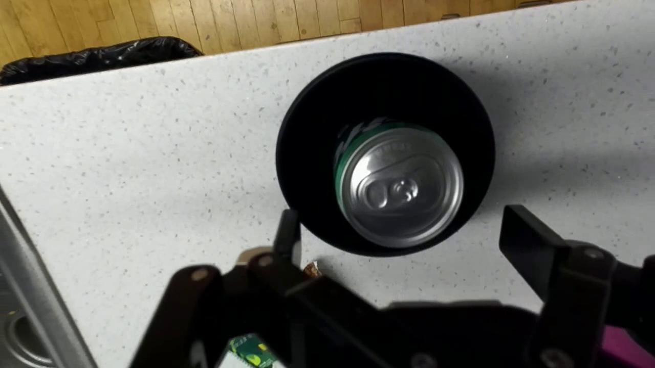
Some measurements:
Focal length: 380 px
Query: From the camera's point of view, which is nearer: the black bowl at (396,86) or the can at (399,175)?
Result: It looks like the can is nearer.
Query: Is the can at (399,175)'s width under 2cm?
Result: no
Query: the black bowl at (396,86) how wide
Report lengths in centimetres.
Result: Roughly 12.6cm.
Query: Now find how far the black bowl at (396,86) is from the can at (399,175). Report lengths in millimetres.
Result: approx 70mm
